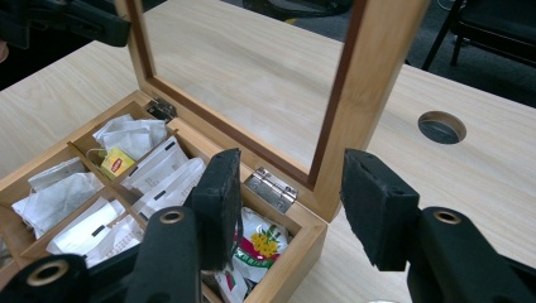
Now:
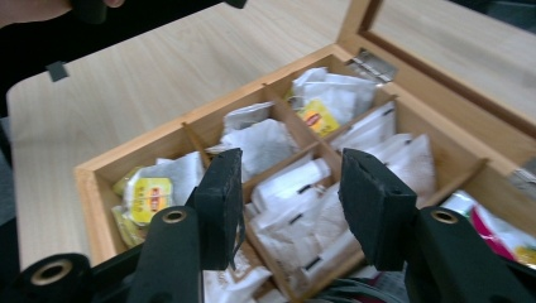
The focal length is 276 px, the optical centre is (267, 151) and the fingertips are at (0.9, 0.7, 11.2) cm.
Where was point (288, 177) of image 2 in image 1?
[84, 223]
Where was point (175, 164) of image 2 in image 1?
out of view
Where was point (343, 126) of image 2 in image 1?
[131, 167]
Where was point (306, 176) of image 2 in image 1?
[102, 218]
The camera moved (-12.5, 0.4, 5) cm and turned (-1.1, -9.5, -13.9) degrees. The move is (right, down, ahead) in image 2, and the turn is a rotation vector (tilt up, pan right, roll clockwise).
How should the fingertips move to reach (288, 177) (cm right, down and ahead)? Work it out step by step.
Same point in image 1: (84, 223)
Lens distortion: small
With the camera's turn undone = (84, 223) rotated by (1.1, 9.5, 13.9) degrees = (134, 175)
Shift in x = 134 − 288 = -154 px
Pixels from centre = 134 − 267 = -133 px
Depth = (focal length × move right − pixels from centre × move ahead) ÷ shift = (276 × (-12.5) − (-133) × 5) ÷ (-154) = (-3450 − (-665)) ÷ (-154) = -2785 ÷ (-154) = 18.1 cm
Right of the camera = (x − centre x) × depth ÷ focal length = (288 − 267) × 18.1 ÷ 276 = 1.4 cm
Down from the camera = (y − centre y) × depth ÷ focal length = (177 − 151) × 18.1 ÷ 276 = 1.7 cm
Offset = (right, down, depth) − fingertips = (1.4, 1.7, 18.1) − (0.9, 0.7, 11.2) = (0.5, 1.0, 6.9) cm
Between the fingers? no
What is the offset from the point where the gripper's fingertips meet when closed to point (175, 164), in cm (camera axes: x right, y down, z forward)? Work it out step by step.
Same point in image 1: out of view, so can't triangulate
Depth by eye ≈ 18.2 cm
Right of the camera = (x − centre x) × depth ÷ focal length = (175 − 267) × 18.2 ÷ 276 = -6.1 cm
Down from the camera = (y − centre y) × depth ÷ focal length = (164 − 151) × 18.2 ÷ 276 = 0.9 cm
Offset = (right, down, depth) − fingertips = (-6.1, 0.9, 18.2) − (0.9, 0.7, 11.2) = (-7.0, 0.2, 7.0) cm
Between the fingers? no
